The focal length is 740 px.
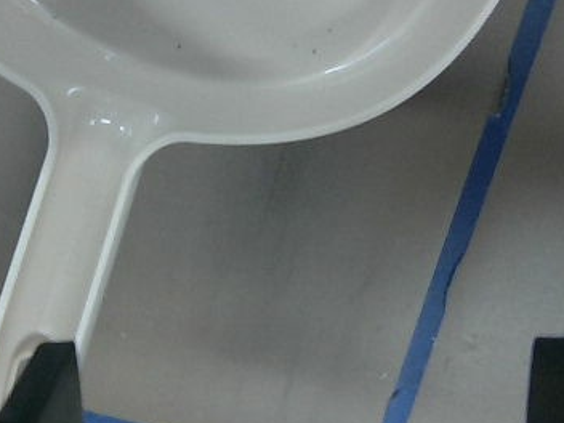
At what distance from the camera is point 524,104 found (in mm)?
303

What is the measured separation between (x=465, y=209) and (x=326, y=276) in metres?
0.064

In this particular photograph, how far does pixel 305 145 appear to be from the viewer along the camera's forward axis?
0.305 meters

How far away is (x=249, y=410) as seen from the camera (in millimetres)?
328

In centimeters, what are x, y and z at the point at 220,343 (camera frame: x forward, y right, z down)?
(32.2, -2.7, 5.8)

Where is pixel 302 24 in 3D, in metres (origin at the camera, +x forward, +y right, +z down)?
(0.284, 0.008, -0.072)

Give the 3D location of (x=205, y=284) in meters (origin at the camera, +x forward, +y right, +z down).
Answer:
(0.317, -0.033, 0.031)

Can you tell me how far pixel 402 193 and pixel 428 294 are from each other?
0.045 meters

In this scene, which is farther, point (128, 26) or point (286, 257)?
point (286, 257)

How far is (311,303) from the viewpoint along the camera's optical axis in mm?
319

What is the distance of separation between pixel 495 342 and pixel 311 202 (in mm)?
99

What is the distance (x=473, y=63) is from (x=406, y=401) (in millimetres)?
146

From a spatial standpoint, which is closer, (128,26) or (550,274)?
(128,26)

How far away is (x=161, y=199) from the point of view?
0.310 meters

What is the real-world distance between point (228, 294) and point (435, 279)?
88mm

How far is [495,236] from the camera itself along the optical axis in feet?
1.029

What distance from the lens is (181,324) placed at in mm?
320

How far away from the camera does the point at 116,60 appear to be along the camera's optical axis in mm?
281

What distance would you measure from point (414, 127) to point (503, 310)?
0.087 metres

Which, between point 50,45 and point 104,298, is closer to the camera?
point 50,45

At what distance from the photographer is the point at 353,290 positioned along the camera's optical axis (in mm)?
318
